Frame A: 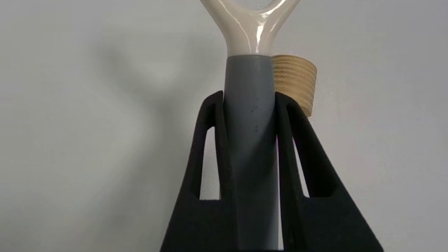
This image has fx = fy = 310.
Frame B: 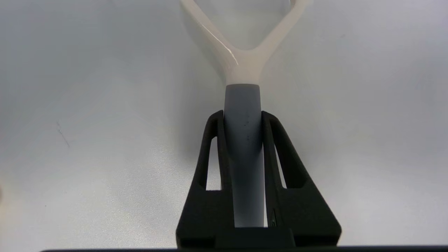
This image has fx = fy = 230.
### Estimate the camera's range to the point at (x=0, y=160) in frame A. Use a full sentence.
Along the camera's viewing axis, the point at (x=0, y=160) in frame A is 165 millimetres out.

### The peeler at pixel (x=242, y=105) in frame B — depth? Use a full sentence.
The peeler at pixel (x=242, y=105) in frame B sits 109 millimetres from the camera.

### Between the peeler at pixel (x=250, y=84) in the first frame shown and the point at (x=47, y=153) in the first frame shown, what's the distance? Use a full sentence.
Going straight from the peeler at pixel (x=250, y=84) in the first frame shown to the point at (x=47, y=153) in the first frame shown covers 125 millimetres.

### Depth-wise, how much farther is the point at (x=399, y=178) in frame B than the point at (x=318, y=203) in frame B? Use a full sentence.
The range offset of the point at (x=399, y=178) in frame B beyond the point at (x=318, y=203) in frame B is 79 millimetres.

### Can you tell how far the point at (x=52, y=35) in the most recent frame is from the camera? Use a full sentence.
In camera coordinates, the point at (x=52, y=35) in the most recent frame has a depth of 133 millimetres.

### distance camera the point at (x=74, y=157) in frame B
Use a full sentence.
Along the camera's viewing axis, the point at (x=74, y=157) in frame B is 139 millimetres out.

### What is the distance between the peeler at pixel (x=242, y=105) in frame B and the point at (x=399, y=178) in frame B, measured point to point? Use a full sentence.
The peeler at pixel (x=242, y=105) in frame B and the point at (x=399, y=178) in frame B sit about 122 millimetres from each other.

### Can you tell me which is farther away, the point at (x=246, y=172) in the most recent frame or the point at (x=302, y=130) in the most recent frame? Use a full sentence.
As for the point at (x=246, y=172) in the most recent frame and the point at (x=302, y=130) in the most recent frame, the farther away is the point at (x=302, y=130) in the most recent frame.

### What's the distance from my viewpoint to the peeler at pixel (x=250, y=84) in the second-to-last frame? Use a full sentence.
Looking through the camera, the peeler at pixel (x=250, y=84) in the second-to-last frame is about 111 millimetres away.

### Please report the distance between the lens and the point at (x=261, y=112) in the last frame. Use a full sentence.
The depth at the point at (x=261, y=112) in the last frame is 116 millimetres.

